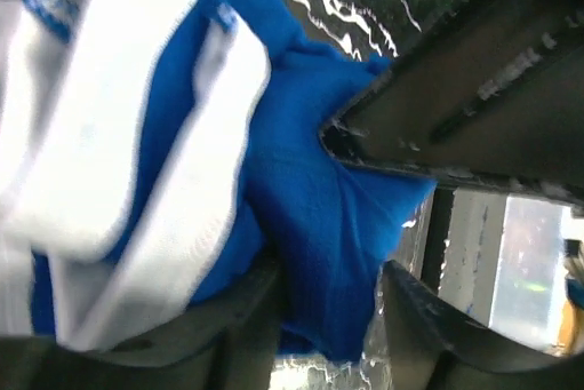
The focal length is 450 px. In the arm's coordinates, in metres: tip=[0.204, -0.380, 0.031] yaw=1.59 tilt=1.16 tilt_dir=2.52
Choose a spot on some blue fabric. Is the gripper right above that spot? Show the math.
Blue fabric: pixel (330, 219)
Spot straight below the gripper: (281, 263)
Offset right in the image ≈ -0.018 m (measured parallel to the ground, though from here the point appears right of the landing spot)
Offset up in the image ≈ 0.018 m
Image right, in the arm's axes = (cos(yaw), sin(yaw)) = (cos(1.59), sin(1.59)) = (-0.019, 1.000)
Image up, in the arm's axes = (-sin(yaw), cos(yaw)) = (-1.000, -0.019)
Move = offset right × image right + offset up × image up = -0.018 × (-0.019, 1.000) + 0.018 × (-1.000, -0.019) = (-0.018, -0.018) m
Goal = tip + move = (0.204, -0.380) + (-0.018, -0.018) = (0.186, -0.398) m
Length of the move = √((-0.018)² + (-0.018)²) = 0.025 m
Lined up (within 0.02 m)? 0.025 ≥ 0.02, so no
